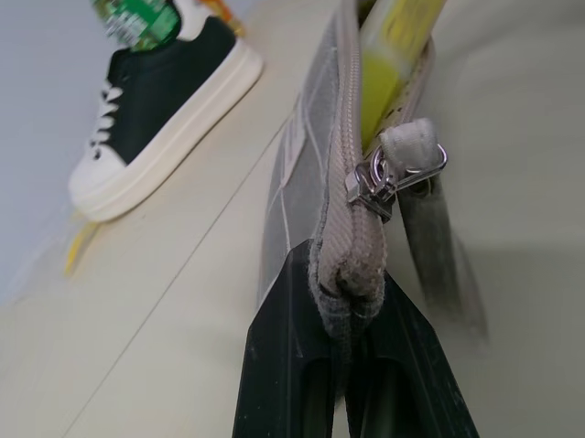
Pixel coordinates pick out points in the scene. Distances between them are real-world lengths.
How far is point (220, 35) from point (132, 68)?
0.09m

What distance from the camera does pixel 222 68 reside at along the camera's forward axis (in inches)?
14.19

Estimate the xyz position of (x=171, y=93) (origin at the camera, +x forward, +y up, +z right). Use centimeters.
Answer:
(34.9, 12.2, -11.7)

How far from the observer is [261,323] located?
65 mm

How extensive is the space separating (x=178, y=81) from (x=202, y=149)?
0.07 metres

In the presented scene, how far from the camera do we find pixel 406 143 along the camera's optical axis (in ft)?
0.22

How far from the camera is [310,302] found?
0.07 metres

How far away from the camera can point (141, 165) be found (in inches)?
13.89

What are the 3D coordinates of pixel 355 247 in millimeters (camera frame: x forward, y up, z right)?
(62, -5, 11)

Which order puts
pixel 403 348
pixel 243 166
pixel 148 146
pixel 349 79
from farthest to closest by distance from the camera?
1. pixel 148 146
2. pixel 243 166
3. pixel 349 79
4. pixel 403 348

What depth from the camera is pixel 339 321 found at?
0.06 m

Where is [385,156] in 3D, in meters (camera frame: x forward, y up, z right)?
(0.069, 0.012, 0.018)

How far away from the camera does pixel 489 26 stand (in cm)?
19.7

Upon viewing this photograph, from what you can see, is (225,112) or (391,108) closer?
(391,108)

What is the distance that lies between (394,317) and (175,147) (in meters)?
0.34

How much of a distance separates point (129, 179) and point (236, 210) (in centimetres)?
16.6

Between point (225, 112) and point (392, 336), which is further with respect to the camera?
point (225, 112)

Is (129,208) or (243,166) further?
(129,208)

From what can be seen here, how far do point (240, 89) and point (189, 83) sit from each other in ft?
0.16

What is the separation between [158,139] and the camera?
0.35 meters

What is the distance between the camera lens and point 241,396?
5.7 cm

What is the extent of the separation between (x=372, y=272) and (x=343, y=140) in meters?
0.03

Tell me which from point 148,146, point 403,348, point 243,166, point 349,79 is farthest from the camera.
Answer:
point 148,146
